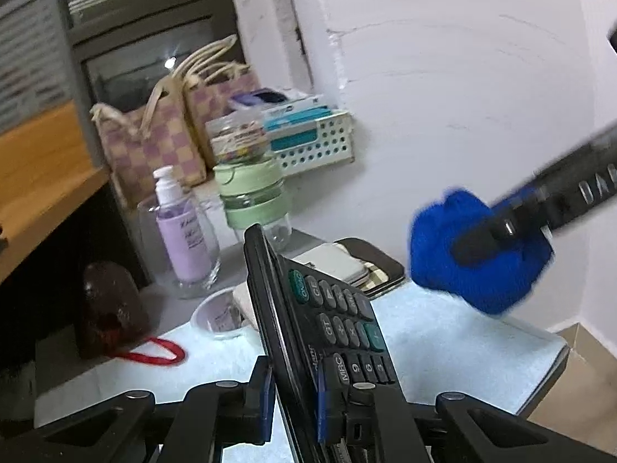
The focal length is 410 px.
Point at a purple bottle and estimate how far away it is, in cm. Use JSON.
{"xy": [180, 227], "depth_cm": 45.3}
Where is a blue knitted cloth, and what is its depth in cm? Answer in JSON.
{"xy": [496, 284], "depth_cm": 21.0}
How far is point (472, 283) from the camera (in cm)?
21.7
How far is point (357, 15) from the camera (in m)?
0.59
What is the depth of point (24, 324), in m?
0.70
